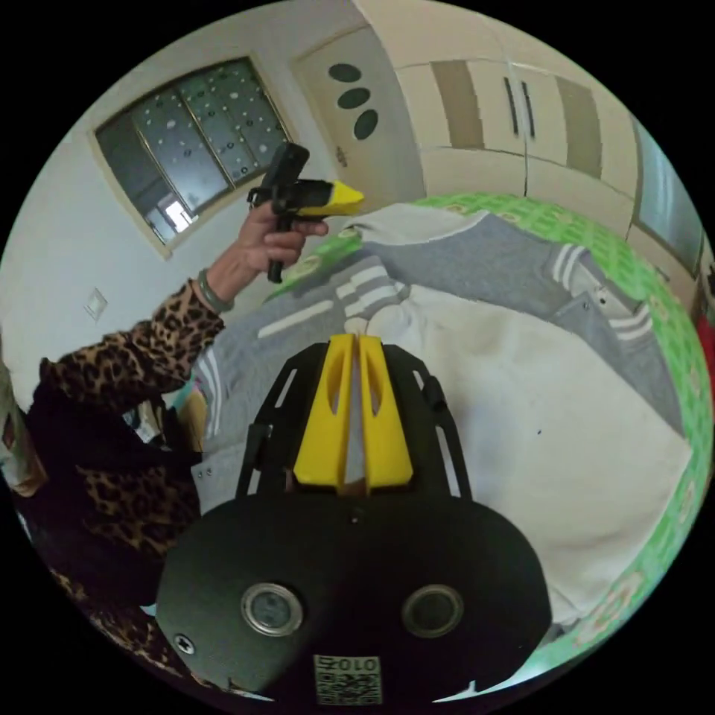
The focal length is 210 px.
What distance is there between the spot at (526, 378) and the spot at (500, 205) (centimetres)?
56.8
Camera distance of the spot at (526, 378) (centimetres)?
17.2
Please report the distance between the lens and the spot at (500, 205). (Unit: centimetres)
40.4
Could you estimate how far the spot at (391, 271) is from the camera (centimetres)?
33.8
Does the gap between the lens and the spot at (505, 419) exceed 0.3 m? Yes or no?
no
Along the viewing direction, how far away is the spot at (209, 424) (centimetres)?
28.2
